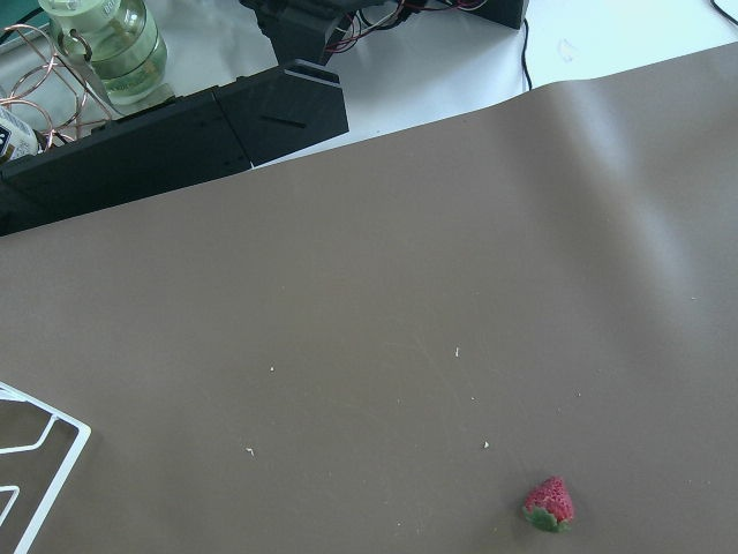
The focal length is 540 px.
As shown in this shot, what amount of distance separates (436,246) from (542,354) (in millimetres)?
120

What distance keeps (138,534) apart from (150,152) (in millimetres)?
308

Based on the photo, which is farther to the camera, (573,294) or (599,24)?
(599,24)

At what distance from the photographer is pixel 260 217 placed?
0.46m

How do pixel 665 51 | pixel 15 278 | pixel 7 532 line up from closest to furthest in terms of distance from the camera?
pixel 7 532 < pixel 15 278 < pixel 665 51

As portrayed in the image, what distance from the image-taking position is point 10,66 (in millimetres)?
616

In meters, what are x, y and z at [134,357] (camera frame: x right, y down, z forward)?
(-0.189, 0.062, 0.431)

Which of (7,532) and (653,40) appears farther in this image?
(653,40)

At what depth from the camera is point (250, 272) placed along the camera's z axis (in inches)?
17.56

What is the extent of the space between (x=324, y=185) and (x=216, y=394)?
19.5 cm

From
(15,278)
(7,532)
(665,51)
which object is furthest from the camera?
(665,51)

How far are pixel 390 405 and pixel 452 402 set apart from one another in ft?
0.16

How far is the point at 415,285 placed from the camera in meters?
0.43

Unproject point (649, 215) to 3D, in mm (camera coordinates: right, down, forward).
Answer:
(231, -53, 442)

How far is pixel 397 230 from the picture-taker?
450mm

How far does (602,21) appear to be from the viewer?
0.62 metres

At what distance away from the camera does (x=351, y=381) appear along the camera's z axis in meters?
0.42

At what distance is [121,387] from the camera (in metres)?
0.42

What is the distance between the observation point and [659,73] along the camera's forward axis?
477 millimetres

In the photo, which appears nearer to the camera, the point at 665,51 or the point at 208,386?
the point at 208,386

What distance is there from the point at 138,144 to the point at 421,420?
0.33 m

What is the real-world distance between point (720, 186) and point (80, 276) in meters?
0.54

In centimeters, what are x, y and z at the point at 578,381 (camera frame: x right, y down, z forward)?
(15.9, 7.7, 40.8)
